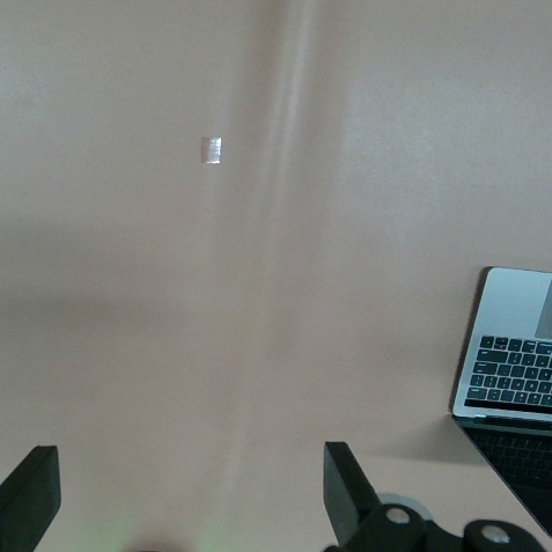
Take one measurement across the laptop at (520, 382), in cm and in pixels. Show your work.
True span ~ 26.9 cm
Edges: (520, 270), (520, 500)
Span in the image = 500 - 270 = 230 px
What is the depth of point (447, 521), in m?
0.66
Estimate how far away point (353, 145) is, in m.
0.53
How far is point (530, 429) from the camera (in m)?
0.61
